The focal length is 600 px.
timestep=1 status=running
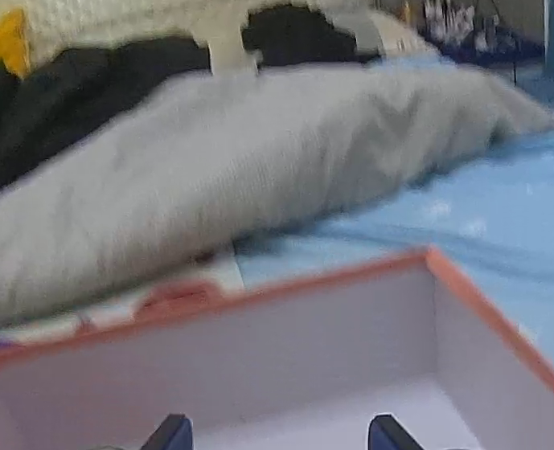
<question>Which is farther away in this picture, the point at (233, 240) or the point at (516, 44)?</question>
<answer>I'd go with the point at (516, 44).</answer>
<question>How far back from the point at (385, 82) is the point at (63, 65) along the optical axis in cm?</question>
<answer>The point at (63, 65) is farther by 24.0 centimeters.</answer>
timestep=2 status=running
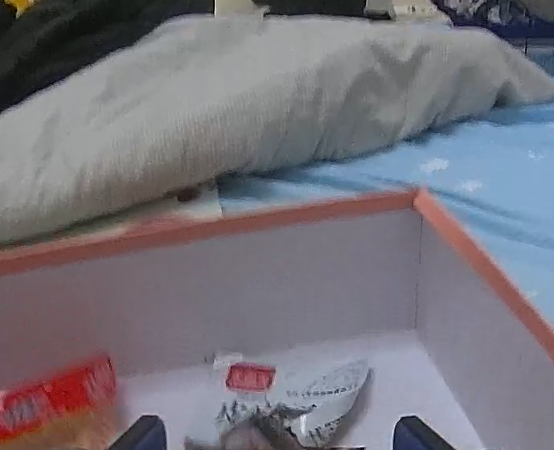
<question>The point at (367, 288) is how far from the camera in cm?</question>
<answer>41.6 centimeters from the camera.</answer>
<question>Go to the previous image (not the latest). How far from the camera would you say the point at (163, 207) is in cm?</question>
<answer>Maybe 63.4 centimeters.</answer>
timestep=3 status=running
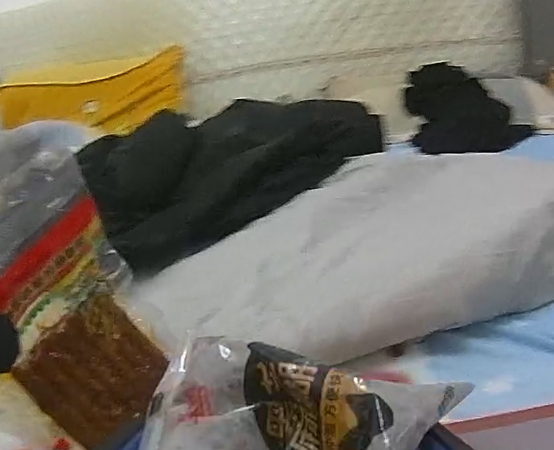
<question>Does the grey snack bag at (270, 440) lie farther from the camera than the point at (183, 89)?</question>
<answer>No</answer>
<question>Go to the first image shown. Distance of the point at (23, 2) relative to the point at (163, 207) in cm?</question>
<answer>145.6 centimeters or so.</answer>
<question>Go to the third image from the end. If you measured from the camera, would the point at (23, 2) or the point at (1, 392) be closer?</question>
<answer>That's the point at (1, 392).</answer>
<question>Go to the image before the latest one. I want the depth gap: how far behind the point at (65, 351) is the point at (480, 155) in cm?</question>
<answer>The point at (480, 155) sits 29.3 centimeters further back.</answer>
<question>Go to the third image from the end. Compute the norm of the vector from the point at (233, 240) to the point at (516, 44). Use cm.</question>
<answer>Best guess: 149.5 centimeters.</answer>
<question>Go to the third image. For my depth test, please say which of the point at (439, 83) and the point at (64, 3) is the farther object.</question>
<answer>The point at (64, 3) is the farther one.</answer>
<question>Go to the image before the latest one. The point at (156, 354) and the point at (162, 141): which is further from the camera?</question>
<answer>That's the point at (162, 141).</answer>
